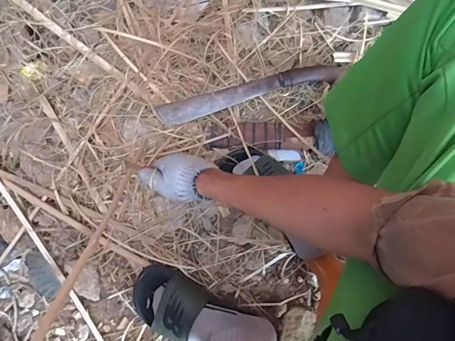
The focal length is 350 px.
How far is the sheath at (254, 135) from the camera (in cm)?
73.5
